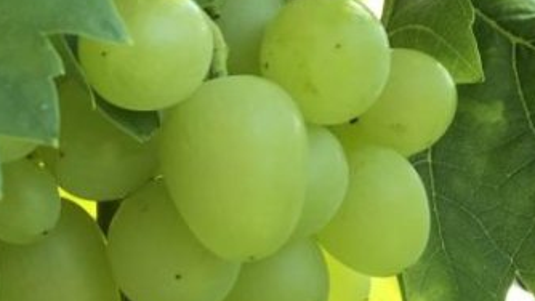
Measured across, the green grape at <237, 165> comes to 0.018 m.
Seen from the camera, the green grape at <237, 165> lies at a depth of 0.284 m.
